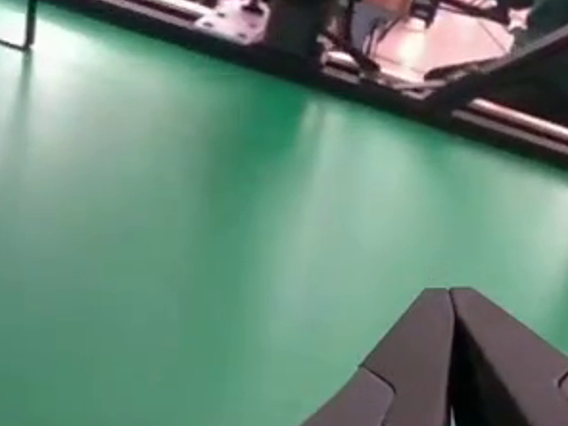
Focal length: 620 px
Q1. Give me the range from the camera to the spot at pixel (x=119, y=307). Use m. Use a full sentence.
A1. Seen from the camera, the spot at pixel (x=119, y=307) lies at a depth of 0.240 metres.

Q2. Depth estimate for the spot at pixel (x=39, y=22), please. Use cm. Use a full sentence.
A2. Along the camera's viewing axis, the spot at pixel (x=39, y=22) is 50.9 centimetres out.

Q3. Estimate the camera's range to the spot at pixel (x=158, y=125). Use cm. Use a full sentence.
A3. Seen from the camera, the spot at pixel (x=158, y=125) lies at a depth of 39.5 centimetres.

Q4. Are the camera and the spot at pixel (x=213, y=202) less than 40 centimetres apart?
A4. yes

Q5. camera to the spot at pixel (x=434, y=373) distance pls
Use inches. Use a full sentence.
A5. The spot at pixel (x=434, y=373) is at a depth of 2.8 inches.

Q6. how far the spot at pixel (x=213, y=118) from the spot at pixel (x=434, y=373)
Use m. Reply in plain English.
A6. Straight-line distance, the spot at pixel (x=213, y=118) to the spot at pixel (x=434, y=373): 0.374 metres.

